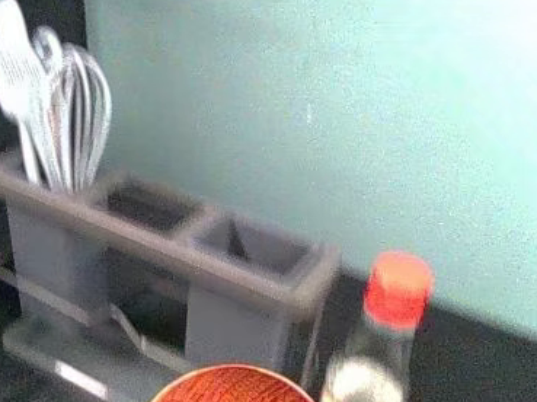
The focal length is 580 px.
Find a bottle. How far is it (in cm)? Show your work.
Pixel: (367, 385)
Endpoints: (341, 348), (407, 365)
Apparent size = sqrt((407 - 341)**2 + (365 - 348)**2) = 68 px
Physical size ~ 3.6 cm
Depth = focal length * physical size / apparent size = 580 * 3.6 / 68 = 30.7 cm
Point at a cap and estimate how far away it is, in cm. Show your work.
Pixel: (399, 287)
Endpoints: (368, 279), (426, 299)
Apparent size = sqrt((426 - 368)**2 + (299 - 279)**2) = 61 px
Physical size ~ 2.9 cm
Depth = focal length * physical size / apparent size = 580 * 2.9 / 61 = 27.6 cm
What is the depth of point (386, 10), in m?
0.744
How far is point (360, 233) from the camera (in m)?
0.907
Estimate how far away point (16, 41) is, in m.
0.350
